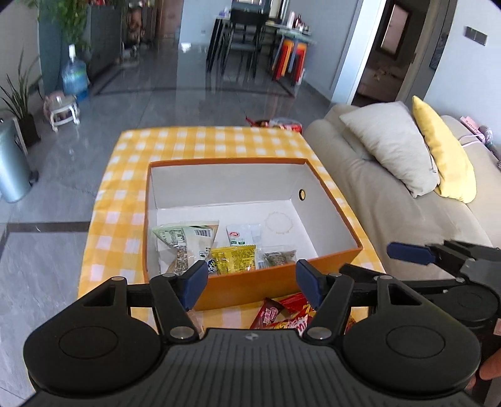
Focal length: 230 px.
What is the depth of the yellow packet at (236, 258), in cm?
36.3
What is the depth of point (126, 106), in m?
1.593
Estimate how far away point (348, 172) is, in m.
0.751
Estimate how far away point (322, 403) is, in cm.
3.5
